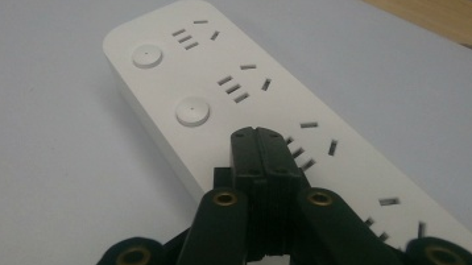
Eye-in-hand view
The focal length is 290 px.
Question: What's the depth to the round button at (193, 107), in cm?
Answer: 12.3 centimetres

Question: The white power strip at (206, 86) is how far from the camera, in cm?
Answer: 13.1 centimetres

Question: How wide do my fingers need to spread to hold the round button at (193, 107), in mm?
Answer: 14 millimetres

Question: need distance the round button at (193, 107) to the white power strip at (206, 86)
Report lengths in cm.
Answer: 1.4 centimetres

